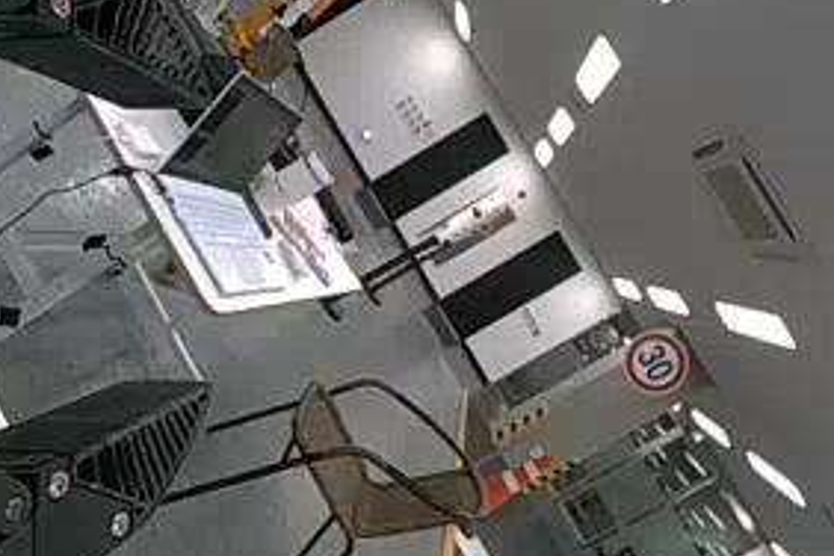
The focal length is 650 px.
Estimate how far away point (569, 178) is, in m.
8.253
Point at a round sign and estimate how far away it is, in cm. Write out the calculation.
Pixel: (658, 356)
Endpoints: (635, 340), (679, 384)
Size in pixels = √((679 − 635)² + (384 − 340)²) = 62 px
Physical size ≈ 44.9 cm
Distance from the camera = focal length × physical size ÷ size in pixels = 650 × 44.9 ÷ 62 = 470.7 cm
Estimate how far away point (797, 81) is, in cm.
294.7
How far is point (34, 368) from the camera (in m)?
1.622
